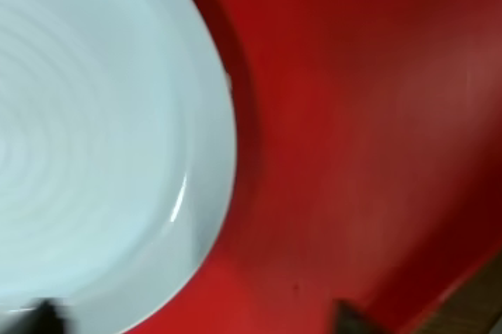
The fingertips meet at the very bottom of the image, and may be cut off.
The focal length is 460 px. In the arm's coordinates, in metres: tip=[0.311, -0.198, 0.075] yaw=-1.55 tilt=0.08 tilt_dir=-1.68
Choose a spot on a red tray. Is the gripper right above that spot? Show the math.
Red tray: pixel (429, 35)
Where the gripper would land: (179, 154)
Offset right in the image: about 0.087 m
Offset up in the image: about 0.042 m
Image right, in the arm's axes = (cos(yaw), sin(yaw)) = (cos(-1.55), sin(-1.55)) = (0.021, -1.000)
Image up, in the arm's axes = (-sin(yaw), cos(yaw)) = (1.000, 0.021)
Move = offset right * image right + offset up * image up = 0.087 * (0.021, -1.000) + 0.042 * (1.000, 0.021) = (0.044, -0.086) m
Goal = tip + move = (0.311, -0.198) + (0.044, -0.086) = (0.355, -0.284) m
Distance to move = sqrt(0.044^2 + (-0.086)^2) = 0.097 m
Lined up (within 0.02 m)? 0.097 >= 0.02, so no
